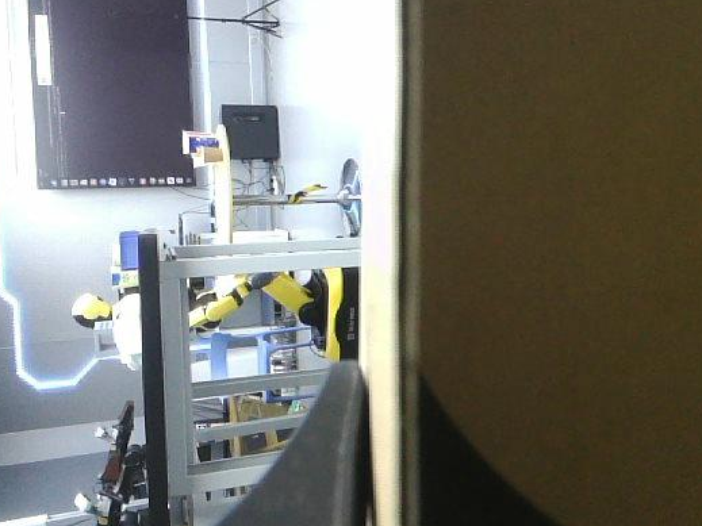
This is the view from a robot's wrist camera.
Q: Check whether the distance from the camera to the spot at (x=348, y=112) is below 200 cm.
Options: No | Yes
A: No
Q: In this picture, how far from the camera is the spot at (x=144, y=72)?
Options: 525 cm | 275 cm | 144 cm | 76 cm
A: 525 cm
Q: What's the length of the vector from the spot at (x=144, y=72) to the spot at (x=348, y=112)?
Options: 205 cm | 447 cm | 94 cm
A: 205 cm
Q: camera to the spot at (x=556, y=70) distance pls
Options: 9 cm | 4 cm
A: 9 cm
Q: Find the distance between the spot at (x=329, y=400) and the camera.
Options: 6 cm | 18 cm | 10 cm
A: 10 cm
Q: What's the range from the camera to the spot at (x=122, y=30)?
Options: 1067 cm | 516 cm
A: 516 cm
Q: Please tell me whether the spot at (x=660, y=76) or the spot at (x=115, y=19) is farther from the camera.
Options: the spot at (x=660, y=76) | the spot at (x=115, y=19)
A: the spot at (x=115, y=19)
